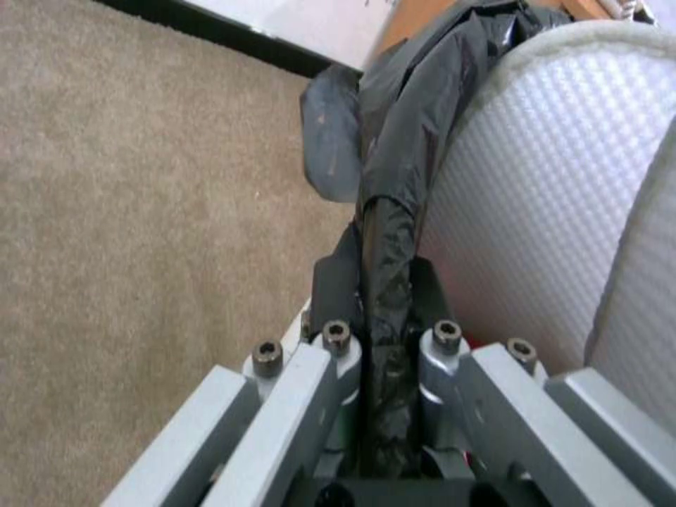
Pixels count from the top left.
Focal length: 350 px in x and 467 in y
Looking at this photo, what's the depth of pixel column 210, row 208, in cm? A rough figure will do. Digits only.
58
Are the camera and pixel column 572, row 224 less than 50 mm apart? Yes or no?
No
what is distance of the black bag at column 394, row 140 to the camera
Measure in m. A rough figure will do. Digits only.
0.11
